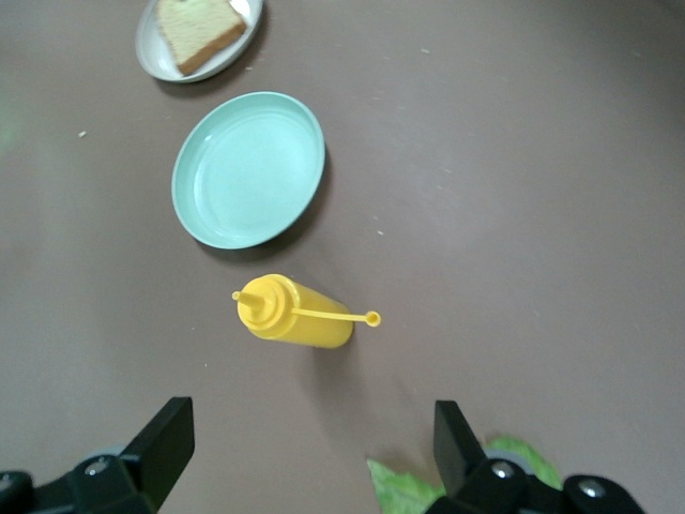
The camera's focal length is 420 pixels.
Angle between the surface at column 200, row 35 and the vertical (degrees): 87°
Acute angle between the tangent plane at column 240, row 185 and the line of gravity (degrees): 89°
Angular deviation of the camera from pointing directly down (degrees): 23°
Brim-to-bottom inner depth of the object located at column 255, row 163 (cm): 2.0 cm
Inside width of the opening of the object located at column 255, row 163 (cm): 18.8 cm
